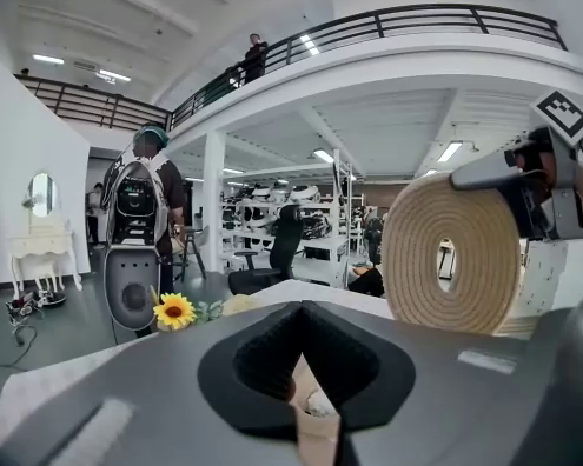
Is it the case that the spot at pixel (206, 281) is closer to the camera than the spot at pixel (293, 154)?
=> yes
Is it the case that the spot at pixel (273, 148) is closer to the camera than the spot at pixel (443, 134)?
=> no
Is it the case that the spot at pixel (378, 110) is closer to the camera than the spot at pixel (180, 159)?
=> yes
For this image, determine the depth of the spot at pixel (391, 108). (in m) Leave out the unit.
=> 2.00
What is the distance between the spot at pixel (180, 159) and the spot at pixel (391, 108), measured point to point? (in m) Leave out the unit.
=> 5.38
